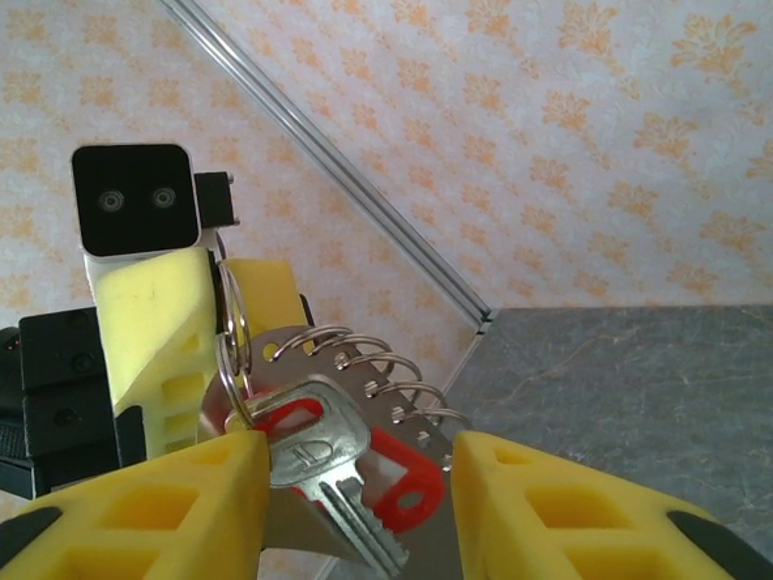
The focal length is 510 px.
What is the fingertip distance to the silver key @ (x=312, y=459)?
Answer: 9 mm
